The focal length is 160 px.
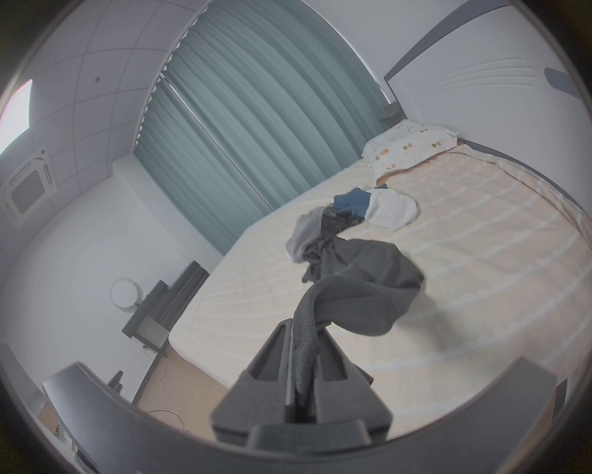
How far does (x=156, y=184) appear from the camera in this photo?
2.254 m

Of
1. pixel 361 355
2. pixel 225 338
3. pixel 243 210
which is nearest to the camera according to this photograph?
pixel 361 355

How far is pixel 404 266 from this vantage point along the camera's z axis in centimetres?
25.0

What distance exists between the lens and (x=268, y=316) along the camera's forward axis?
0.485m

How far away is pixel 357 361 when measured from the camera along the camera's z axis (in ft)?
0.760

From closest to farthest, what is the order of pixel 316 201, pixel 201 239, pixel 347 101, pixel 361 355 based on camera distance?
pixel 361 355 → pixel 316 201 → pixel 347 101 → pixel 201 239

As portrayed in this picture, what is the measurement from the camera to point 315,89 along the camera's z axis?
1.124 meters

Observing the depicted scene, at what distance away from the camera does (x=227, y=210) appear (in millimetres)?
2246

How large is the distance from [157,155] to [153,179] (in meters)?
0.563

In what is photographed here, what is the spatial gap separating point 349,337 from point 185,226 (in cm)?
312.5

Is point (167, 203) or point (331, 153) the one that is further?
point (167, 203)

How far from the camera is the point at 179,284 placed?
218.6 centimetres

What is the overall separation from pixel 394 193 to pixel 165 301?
9.593 feet

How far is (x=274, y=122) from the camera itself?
1.391 m

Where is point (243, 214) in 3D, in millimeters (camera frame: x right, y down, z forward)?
(-752, -321, 2219)

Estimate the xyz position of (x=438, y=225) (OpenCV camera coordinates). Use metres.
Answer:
(0.357, -0.030, 0.316)

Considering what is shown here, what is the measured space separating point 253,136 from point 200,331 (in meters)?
1.779

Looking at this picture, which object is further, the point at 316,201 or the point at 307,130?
the point at 307,130

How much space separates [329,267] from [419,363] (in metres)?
0.289

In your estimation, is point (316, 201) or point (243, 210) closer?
point (316, 201)

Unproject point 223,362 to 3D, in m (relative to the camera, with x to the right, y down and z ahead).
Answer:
(-0.242, 0.420, 0.423)

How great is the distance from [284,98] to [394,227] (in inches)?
61.85

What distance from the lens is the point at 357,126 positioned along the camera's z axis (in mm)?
1277
